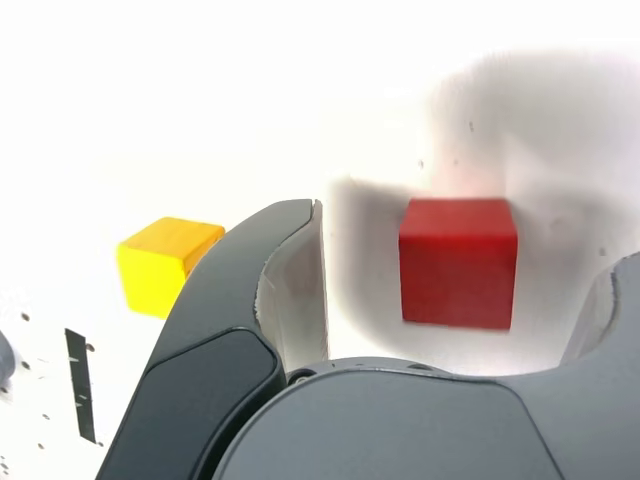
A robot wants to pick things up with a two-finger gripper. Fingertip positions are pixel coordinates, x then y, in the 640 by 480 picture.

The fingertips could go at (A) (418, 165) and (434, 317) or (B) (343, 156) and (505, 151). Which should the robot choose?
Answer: A

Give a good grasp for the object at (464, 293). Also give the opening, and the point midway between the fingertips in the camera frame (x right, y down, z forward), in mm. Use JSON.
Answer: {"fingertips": [[382, 246], [536, 251]], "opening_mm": 63, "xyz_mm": [60, 4, 169]}

